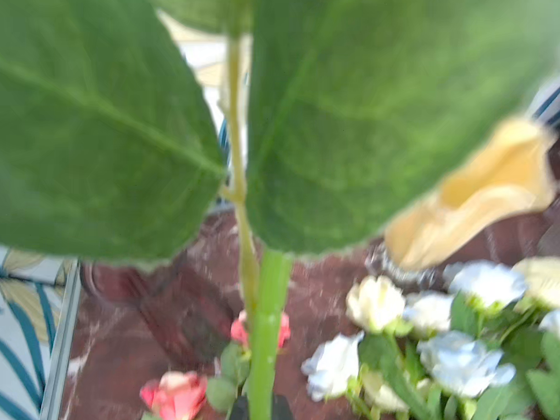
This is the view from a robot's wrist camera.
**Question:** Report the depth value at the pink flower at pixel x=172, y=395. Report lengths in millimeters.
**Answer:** approx. 364 millimeters

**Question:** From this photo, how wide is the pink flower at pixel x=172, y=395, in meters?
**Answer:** approx. 0.059 meters

